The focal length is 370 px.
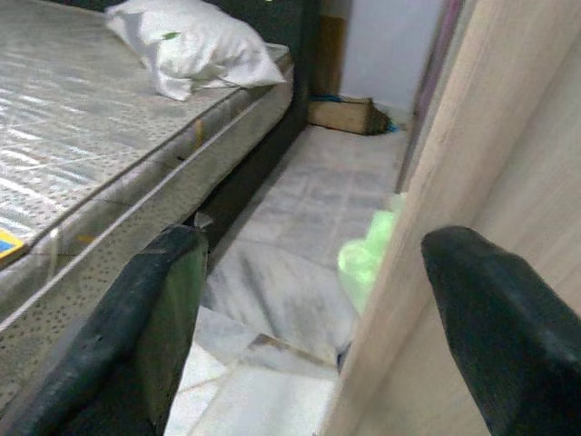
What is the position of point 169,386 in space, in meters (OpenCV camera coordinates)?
(-0.024, 0.034, 0.073)

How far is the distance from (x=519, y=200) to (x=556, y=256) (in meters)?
0.022

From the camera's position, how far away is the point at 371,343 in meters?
0.141

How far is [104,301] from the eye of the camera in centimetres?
6.5

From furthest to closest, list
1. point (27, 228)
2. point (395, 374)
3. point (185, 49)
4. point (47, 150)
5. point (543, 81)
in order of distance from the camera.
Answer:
point (185, 49) > point (47, 150) > point (27, 228) > point (395, 374) > point (543, 81)

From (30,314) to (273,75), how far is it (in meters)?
0.832

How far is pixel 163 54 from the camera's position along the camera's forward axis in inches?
37.87

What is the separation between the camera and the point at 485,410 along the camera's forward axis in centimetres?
7.7

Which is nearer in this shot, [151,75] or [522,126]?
[522,126]

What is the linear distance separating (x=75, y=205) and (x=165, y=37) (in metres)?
0.574

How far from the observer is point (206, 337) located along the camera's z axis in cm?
90.2

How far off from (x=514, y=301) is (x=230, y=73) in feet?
3.575

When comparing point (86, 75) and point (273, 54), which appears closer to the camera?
point (86, 75)

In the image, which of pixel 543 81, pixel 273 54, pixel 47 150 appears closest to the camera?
pixel 543 81

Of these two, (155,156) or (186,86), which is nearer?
(155,156)

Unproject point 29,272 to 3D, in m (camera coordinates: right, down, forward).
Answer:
(-0.395, 0.089, 0.561)

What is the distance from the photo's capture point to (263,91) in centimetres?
116.7

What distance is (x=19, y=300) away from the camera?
551mm

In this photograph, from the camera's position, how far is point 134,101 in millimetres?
952

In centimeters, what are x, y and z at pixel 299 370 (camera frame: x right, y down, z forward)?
(1.8, 35.7, 85.0)

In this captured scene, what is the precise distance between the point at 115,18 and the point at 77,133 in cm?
60.1

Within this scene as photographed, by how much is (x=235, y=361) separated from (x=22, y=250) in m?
0.500

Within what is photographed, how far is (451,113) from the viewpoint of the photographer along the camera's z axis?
87 millimetres
